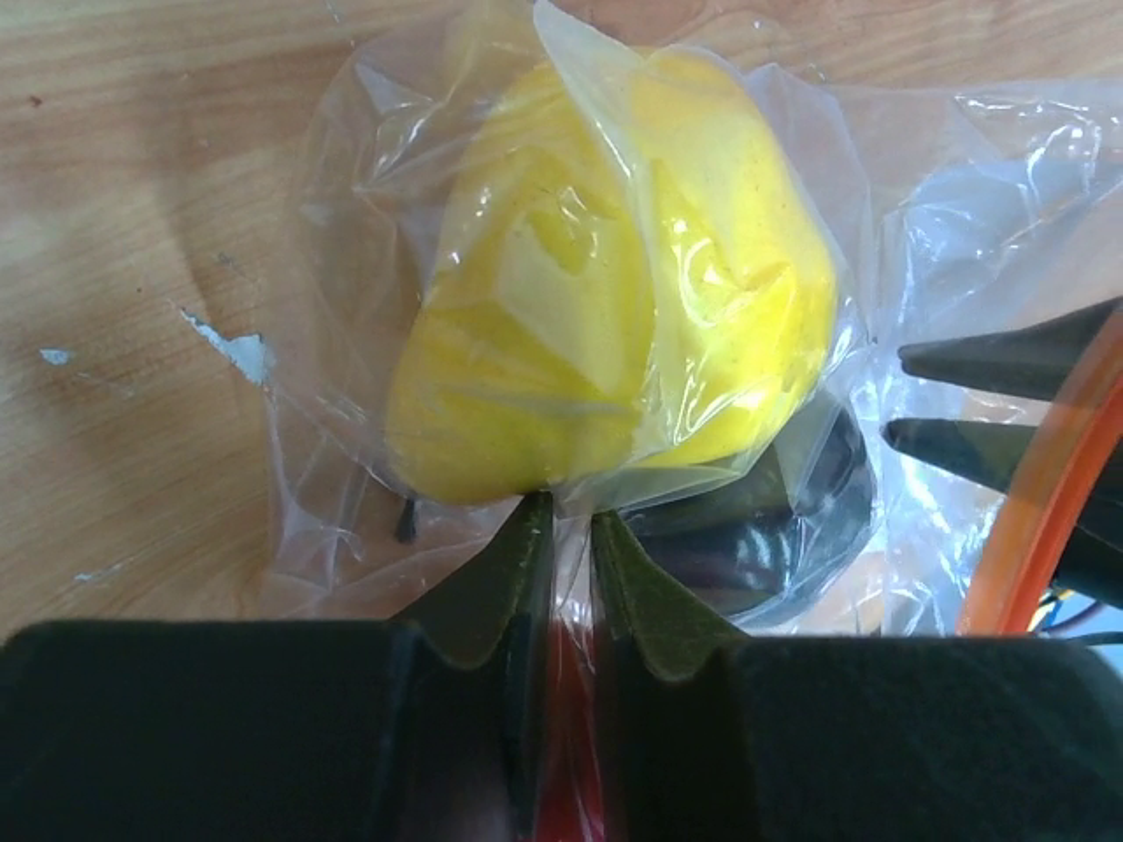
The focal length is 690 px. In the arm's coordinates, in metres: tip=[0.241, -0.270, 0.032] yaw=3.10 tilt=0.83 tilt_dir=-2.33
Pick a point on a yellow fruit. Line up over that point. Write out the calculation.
Yellow fruit: pixel (615, 320)
Where the gripper would land: (510, 478)
Gap right in the image ≈ -0.013 m (measured in the arm's xy plane; from this camera angle, the point appears right of the landing spot)
Gap up in the image ≈ 0.046 m
Image right, in the arm's axes = (cos(yaw), sin(yaw)) = (cos(3.10), sin(3.10)) = (-0.999, 0.042)
Image up, in the arm's axes = (-sin(yaw), cos(yaw)) = (-0.042, -0.999)
Move = gap right * image right + gap up * image up = -0.013 * (-0.999, 0.042) + 0.046 * (-0.042, -0.999) = (0.011, -0.046) m
New position = tip + move = (0.241, -0.270) + (0.011, -0.046) = (0.252, -0.316) m
Length of the move = sqrt(0.011^2 + (-0.046)^2) = 0.047 m
Lined up before moving (within 0.02 m)? 0.047 >= 0.02, so no
